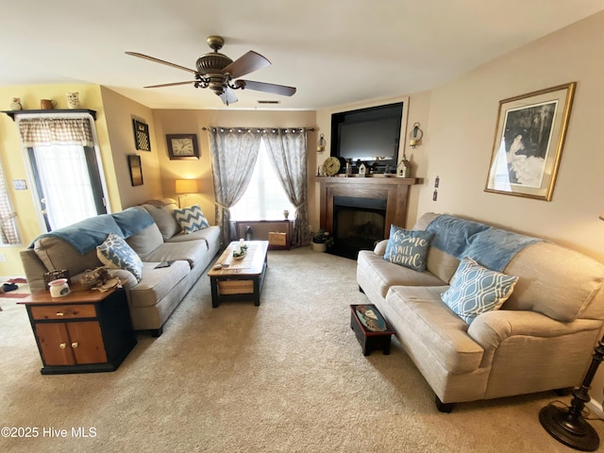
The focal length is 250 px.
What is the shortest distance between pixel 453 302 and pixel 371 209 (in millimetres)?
2355

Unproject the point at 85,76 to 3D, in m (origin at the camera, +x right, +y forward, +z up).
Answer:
(-2.38, 2.71, 1.64)

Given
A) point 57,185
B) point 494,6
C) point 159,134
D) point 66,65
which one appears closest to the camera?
point 494,6

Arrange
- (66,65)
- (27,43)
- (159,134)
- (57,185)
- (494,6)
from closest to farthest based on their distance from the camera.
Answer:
1. (494,6)
2. (27,43)
3. (66,65)
4. (57,185)
5. (159,134)

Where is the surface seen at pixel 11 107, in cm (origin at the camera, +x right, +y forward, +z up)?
(-346, 295, 143)

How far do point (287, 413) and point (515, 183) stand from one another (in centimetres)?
258

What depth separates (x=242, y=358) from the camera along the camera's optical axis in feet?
6.63

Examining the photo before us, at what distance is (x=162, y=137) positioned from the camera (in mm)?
4359

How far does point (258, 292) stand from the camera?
8.93ft

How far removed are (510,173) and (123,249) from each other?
364 centimetres

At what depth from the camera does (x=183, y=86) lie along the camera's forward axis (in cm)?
301

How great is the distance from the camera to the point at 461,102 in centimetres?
278

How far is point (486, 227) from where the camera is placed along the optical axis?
227 cm

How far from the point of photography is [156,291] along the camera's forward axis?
7.24 ft

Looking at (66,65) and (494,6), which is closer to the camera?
(494,6)

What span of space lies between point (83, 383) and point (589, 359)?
11.3 ft

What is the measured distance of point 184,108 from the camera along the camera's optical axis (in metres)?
4.22

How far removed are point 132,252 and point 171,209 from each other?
68.0 inches

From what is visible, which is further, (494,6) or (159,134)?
(159,134)

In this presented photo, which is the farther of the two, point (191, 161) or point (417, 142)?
point (191, 161)

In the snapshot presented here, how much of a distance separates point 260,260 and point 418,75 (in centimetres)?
279

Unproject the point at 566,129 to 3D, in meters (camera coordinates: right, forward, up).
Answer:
(1.89, 1.76, 0.69)

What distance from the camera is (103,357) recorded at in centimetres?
188
